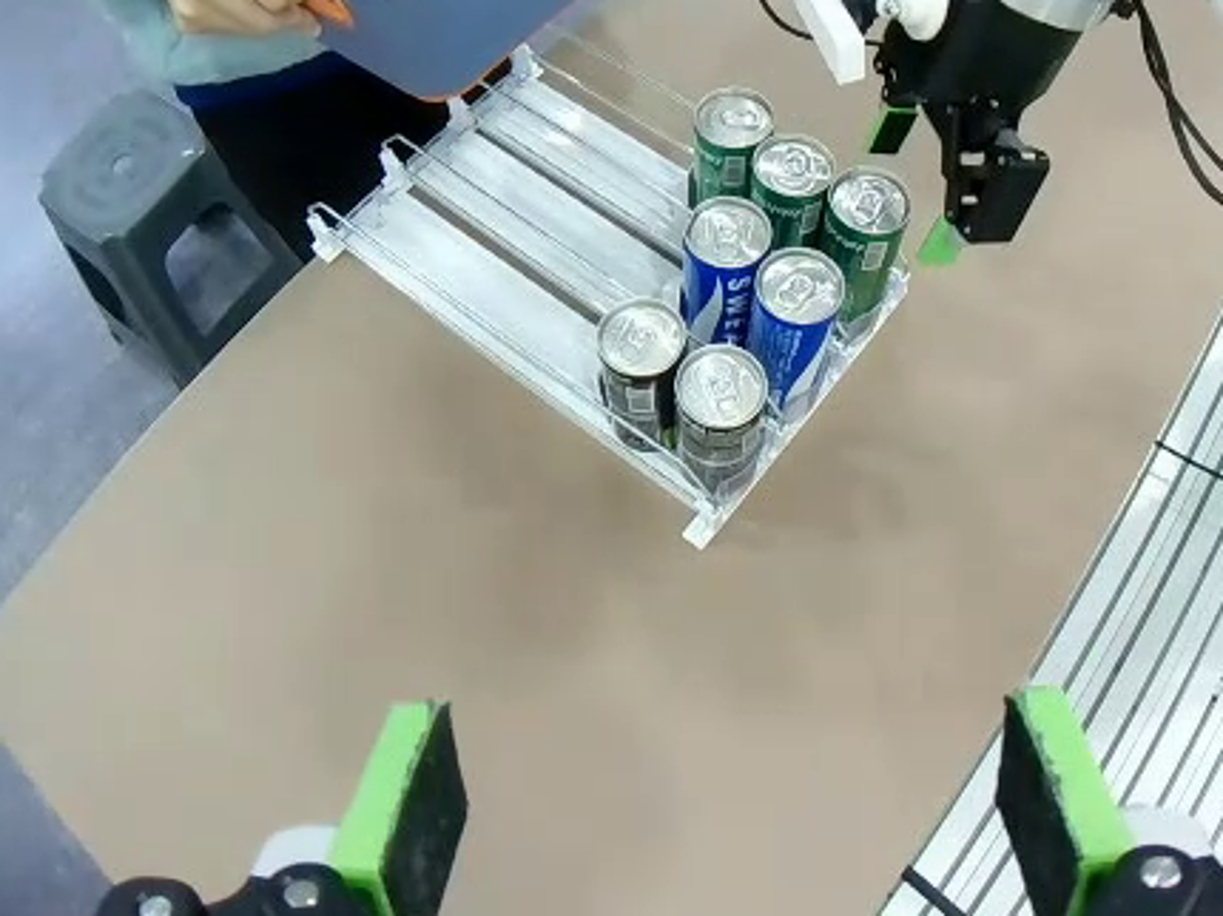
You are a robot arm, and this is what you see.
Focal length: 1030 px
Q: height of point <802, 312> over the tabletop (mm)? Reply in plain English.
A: Relative to the tabletop, the height of point <802, 312> is 139 millimeters.
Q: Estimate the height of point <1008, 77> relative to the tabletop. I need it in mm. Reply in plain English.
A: Relative to the tabletop, the height of point <1008, 77> is 275 millimeters.
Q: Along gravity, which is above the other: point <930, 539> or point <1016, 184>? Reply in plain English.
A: Of point <930, 539> and point <1016, 184>, point <1016, 184> is higher.
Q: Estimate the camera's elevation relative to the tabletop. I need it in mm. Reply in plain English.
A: The lens's height over the tabletop is 638 millimeters.
